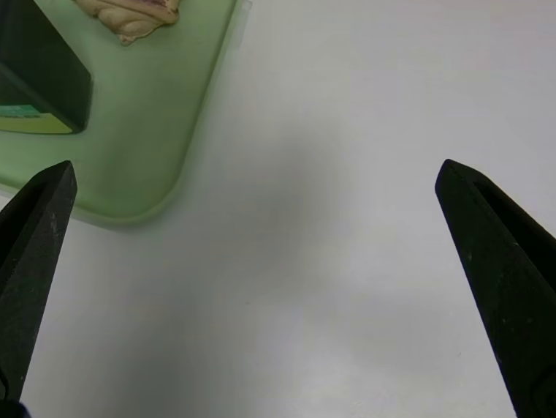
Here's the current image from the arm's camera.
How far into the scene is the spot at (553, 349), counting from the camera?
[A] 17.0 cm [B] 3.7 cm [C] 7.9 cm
[C] 7.9 cm
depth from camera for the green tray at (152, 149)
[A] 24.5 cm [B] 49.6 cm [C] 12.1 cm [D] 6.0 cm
[A] 24.5 cm
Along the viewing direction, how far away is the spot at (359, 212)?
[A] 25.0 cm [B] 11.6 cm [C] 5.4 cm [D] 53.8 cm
[A] 25.0 cm
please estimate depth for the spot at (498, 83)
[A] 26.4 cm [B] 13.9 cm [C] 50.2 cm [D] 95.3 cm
[A] 26.4 cm
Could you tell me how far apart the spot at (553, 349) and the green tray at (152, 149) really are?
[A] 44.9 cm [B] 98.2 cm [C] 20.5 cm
[C] 20.5 cm
